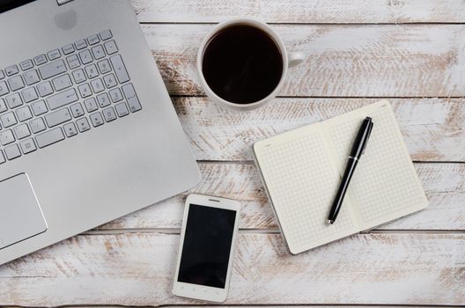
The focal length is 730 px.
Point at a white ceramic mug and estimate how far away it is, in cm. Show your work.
Pixel: (286, 62)
Opposite edges: (199, 73), (301, 53)
Apparent size = √((301 - 199)² + (73 - 53)²) = 104 px
True size ≈ 11.6 cm
Depth = focal length × true size / apparent size = 730 × 11.6 / 104 = 81.4 cm
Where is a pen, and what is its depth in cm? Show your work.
Pixel: (350, 166)
Opposite edges: (328, 223), (369, 117)
Apparent size = √((369 - 328)² + (223 - 117)²) = 114 px
True size ≈ 14.1 cm
Depth = focal length × true size / apparent size = 730 × 14.1 / 114 = 90.3 cm
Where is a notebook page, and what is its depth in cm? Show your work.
Pixel: (378, 167)
Opposite edges: (357, 109), (394, 218)
Apparent size = √((394 - 357)² + (218 - 109)²) = 115 px
True size ≈ 14.5 cm
Depth = focal length × true size / apparent size = 730 × 14.5 / 115 = 92.0 cm
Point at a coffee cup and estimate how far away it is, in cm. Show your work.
Pixel: (244, 63)
Opposite edges: (198, 71), (302, 54)
Apparent size = √((302 - 198)² + (71 - 54)²) = 105 px
True size ≈ 12.0 cm
Depth = focal length × true size / apparent size = 730 × 12.0 / 105 = 83.4 cm
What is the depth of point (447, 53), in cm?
92.8
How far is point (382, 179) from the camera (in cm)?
91.2
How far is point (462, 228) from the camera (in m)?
0.922
